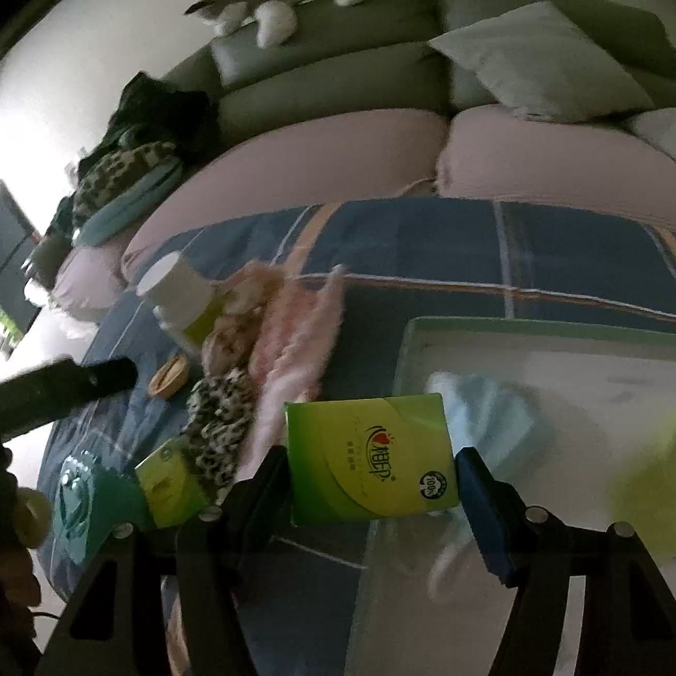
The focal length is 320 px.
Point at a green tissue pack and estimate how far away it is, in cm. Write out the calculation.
Position in the image: (362, 458)
Edge pixels: (289, 464), (452, 452)
Size in the image = sqrt((452 - 289)^2 + (464 - 452)^2) = 163 px
True size: about 5.8 cm
Depth = focal length * true size / size in the image = 320 * 5.8 / 163 = 11.4 cm
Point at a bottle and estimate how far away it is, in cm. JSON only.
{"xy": [183, 299], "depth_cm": 22.2}
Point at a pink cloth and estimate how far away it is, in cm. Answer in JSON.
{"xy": [301, 322], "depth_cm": 23.6}
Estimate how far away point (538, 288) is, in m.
0.230
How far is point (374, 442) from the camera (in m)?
0.110
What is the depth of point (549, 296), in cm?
22.3
